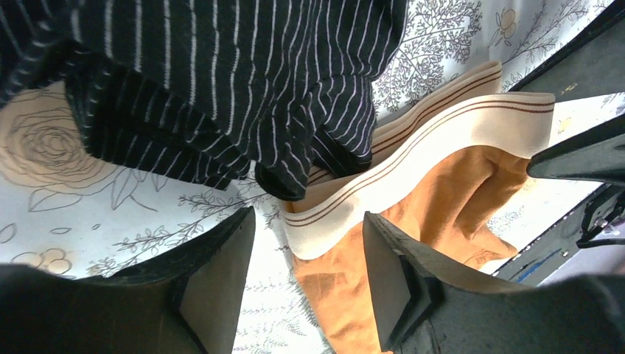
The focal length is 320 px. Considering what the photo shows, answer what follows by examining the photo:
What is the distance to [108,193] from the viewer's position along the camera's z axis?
4.73 inches

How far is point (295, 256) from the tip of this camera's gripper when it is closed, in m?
0.03

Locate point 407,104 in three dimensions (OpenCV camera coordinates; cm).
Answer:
(4.9, -4.0, 16.6)

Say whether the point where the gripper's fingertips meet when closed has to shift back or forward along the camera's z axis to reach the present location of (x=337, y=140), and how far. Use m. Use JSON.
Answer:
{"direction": "back", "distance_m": 0.025}

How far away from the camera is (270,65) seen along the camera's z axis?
8.1 cm

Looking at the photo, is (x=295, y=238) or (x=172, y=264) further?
(x=295, y=238)

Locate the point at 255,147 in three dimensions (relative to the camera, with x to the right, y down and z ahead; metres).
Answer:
(-0.015, -0.009, 0.083)

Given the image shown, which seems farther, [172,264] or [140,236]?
[140,236]

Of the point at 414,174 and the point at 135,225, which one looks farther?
the point at 414,174

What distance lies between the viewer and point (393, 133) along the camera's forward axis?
160 millimetres

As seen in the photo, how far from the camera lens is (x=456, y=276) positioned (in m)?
0.07

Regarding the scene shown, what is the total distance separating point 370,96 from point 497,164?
110 millimetres

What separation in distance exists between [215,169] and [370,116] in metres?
0.06

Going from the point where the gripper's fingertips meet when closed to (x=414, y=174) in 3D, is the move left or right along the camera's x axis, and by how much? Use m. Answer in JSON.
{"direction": "right", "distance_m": 0.055}

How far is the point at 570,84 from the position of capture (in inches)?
6.70

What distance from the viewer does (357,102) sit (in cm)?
11.7

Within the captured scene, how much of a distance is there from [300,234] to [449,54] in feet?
0.39

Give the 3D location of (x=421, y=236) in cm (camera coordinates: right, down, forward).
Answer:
(7.3, 3.8, 21.4)

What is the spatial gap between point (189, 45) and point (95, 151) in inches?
2.23

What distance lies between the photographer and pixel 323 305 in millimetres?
191

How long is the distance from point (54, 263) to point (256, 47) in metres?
0.12

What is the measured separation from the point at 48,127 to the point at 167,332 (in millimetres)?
84

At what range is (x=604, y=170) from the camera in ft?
0.48

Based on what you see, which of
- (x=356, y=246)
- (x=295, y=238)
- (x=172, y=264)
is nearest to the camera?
(x=172, y=264)

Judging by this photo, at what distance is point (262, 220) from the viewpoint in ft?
0.53

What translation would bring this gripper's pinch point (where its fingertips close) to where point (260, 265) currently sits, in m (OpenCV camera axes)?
(-0.028, 0.028, 0.027)

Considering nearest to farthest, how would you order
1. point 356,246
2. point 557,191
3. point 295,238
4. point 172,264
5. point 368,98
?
point 172,264 → point 368,98 → point 295,238 → point 356,246 → point 557,191
